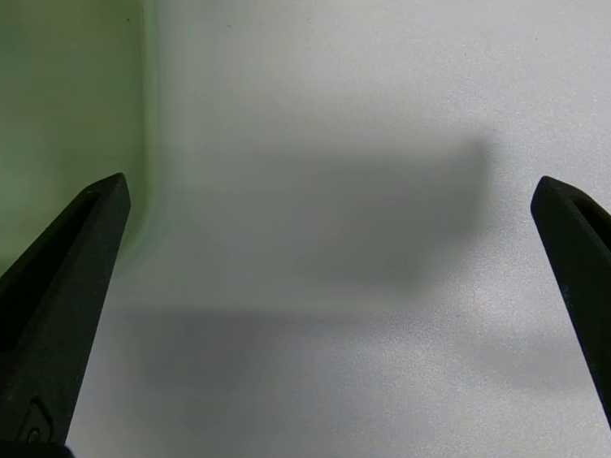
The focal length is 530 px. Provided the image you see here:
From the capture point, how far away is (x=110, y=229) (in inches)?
4.18

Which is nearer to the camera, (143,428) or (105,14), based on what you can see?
(105,14)

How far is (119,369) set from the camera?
169mm

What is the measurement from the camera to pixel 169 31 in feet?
0.49

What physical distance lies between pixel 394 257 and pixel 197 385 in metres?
0.07

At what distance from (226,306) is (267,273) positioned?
0.056 feet

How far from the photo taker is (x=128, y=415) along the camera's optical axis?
17.2 centimetres

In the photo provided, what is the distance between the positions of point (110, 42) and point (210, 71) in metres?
0.03

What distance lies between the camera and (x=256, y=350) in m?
0.17

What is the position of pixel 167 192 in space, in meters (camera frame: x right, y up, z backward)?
(-0.042, 0.011, -0.158)

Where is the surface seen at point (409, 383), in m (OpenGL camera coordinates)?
(0.032, -0.048, -0.166)

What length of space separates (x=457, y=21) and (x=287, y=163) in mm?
62

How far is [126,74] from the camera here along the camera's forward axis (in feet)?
0.50

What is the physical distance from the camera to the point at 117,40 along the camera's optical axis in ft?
0.49

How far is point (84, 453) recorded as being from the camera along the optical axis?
0.574 ft

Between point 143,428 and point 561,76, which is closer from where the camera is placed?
point 561,76

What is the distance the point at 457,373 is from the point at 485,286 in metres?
0.03

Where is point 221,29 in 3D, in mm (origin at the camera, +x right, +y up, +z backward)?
(-24, 58, -150)

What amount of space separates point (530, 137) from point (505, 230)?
27mm

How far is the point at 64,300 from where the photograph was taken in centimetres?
8.1
